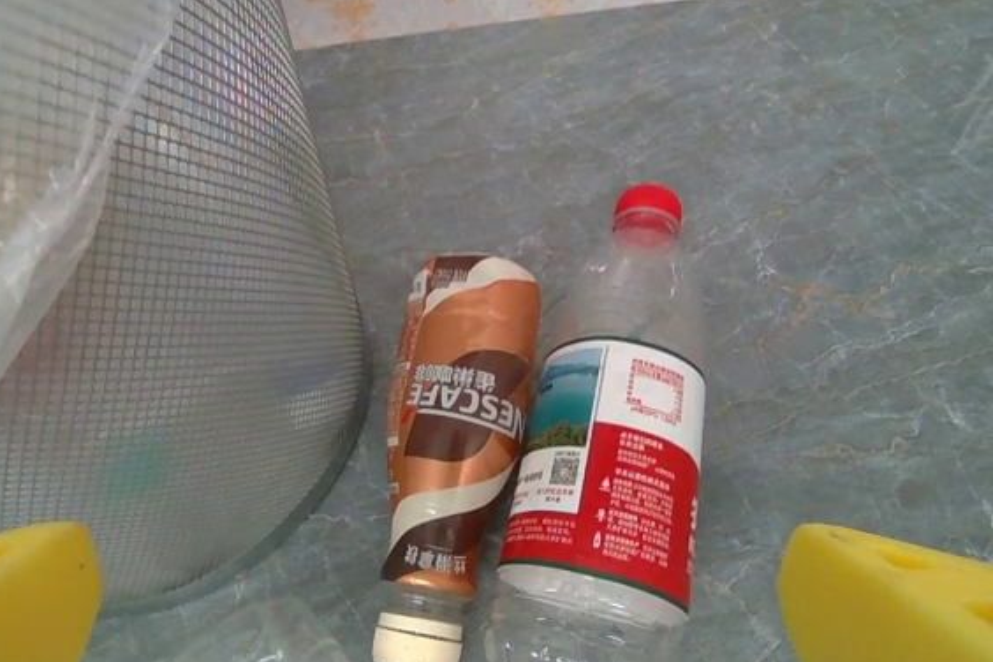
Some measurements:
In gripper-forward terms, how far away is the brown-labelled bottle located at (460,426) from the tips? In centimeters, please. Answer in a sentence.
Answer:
Depth-wise, along the approach, the brown-labelled bottle located at (460,426) lies in front of the fingers by 15 centimeters.
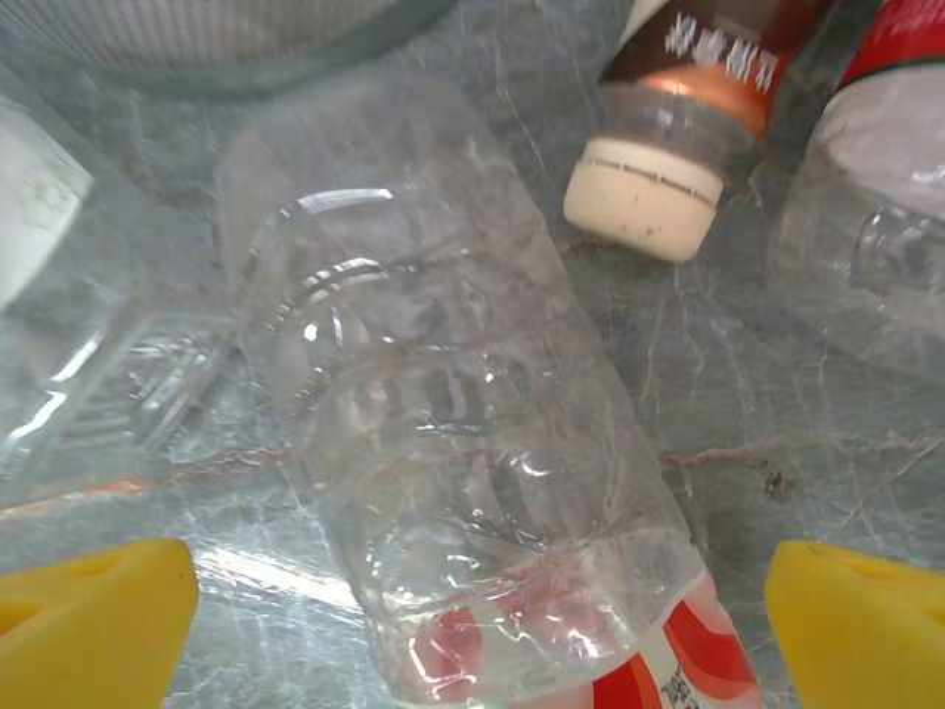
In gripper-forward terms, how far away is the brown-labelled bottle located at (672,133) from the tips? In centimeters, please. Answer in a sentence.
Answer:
Depth-wise, along the approach, the brown-labelled bottle located at (672,133) lies in front of the fingers by 5 centimeters.
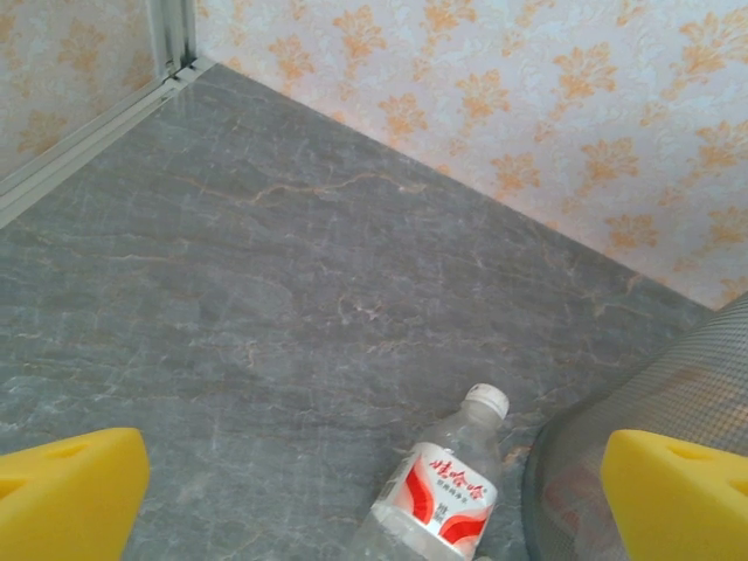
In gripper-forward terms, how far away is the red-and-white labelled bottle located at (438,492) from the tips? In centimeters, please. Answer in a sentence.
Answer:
Depth-wise, along the approach, the red-and-white labelled bottle located at (438,492) lies in front of the fingers by 13 centimeters.
